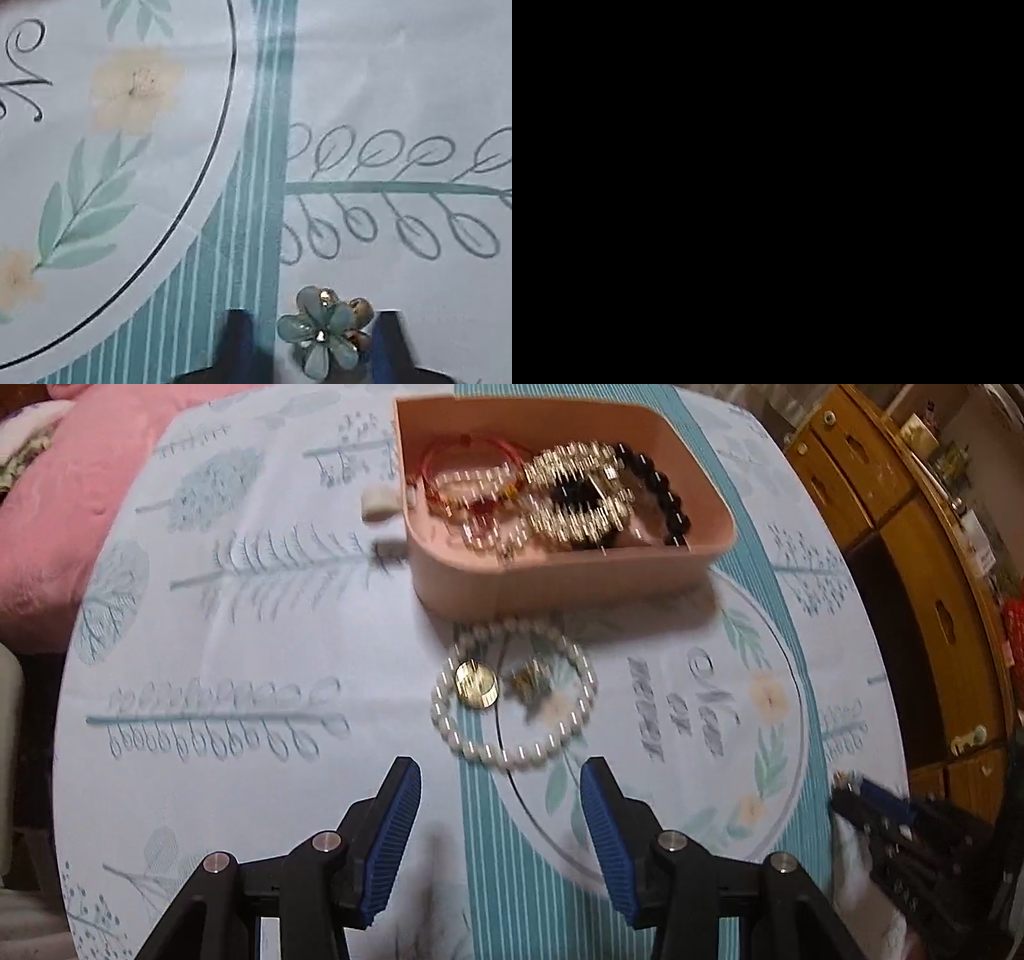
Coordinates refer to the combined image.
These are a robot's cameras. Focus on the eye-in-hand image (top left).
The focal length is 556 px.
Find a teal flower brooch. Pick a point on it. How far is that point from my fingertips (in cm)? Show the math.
Where the fingertips would meet: at (313, 349), depth ≈ 12.9 cm
Teal flower brooch: at (329, 339), depth ≈ 12.3 cm
Forward = object depth - fingertip depth = 12.3 - 12.9 = -0.6 cm
Right of the fingertips ≈ 0.4 cm
Down from the fingertips ≈ -0.4 cm
Distance = √(forward² + right² + down²) = √((-0.6)² + 0.4² + (-0.4)²) = 0.8 cm
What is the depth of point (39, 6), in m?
0.18
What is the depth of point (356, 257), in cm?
14.1
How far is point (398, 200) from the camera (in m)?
0.14
